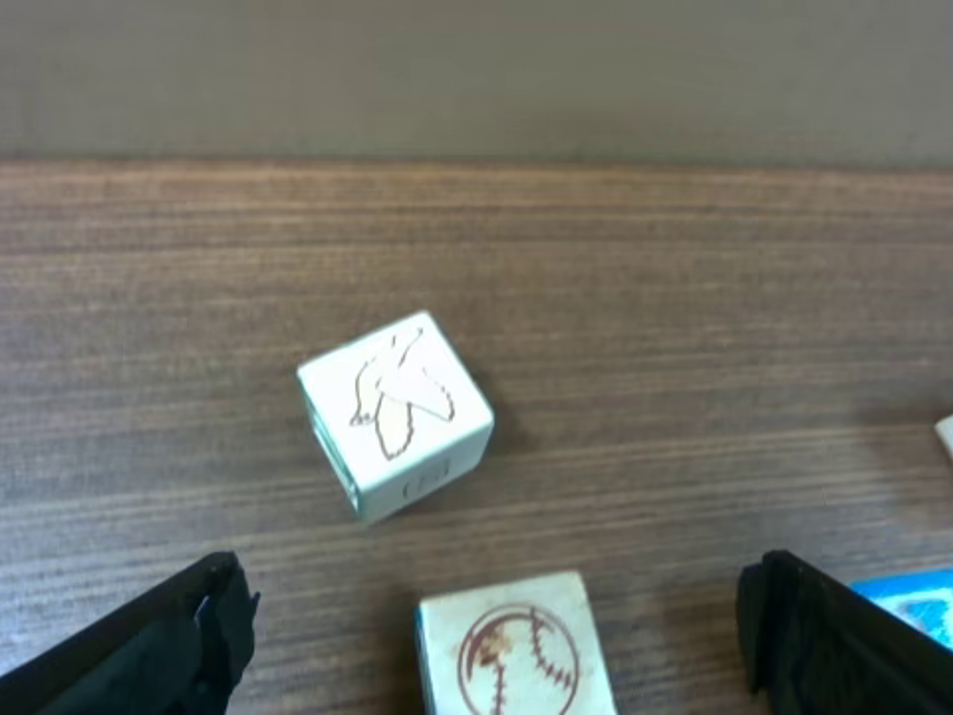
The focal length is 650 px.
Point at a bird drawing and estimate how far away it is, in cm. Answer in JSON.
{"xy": [398, 414], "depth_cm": 13.0}
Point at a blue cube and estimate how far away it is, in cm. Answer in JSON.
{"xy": [934, 608], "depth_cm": 12.7}
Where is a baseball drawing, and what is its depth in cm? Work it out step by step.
Location: (509, 650)
Edge pixels: (459, 659), (578, 659)
Span in pixels = 578 - 459 = 119 px
Real span ≈ 2.1 cm
Depth = focal length × real span / span in pixels = 650 × 2.1 / 119 = 11.5 cm
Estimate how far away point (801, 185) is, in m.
0.229
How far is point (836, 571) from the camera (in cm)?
16.2
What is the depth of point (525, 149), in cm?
20.6
